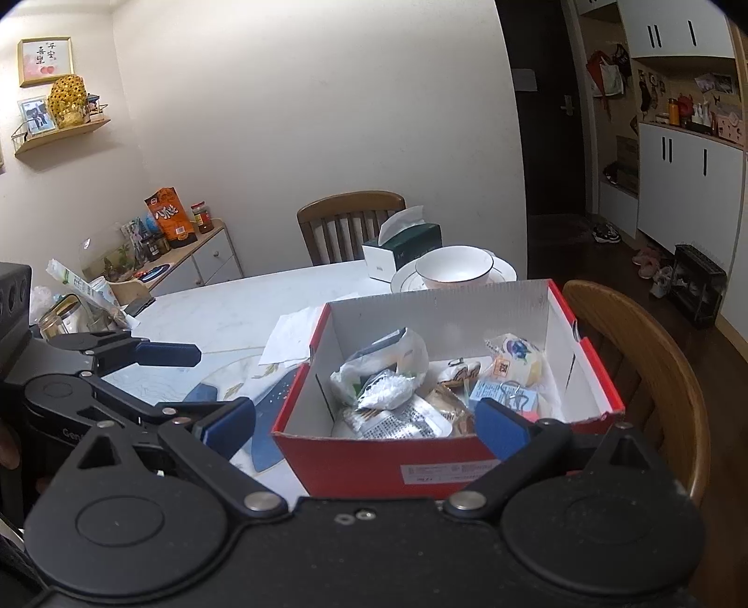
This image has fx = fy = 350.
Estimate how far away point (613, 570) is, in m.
0.032
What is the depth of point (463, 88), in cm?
105.9
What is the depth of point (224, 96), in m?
1.131
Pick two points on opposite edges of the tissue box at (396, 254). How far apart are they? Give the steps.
Actual size ≈ 16.5 cm
Edge pixels: (366, 265), (441, 240)
Size in the image = √((441 − 366)² + (265 − 240)²) = 79 px
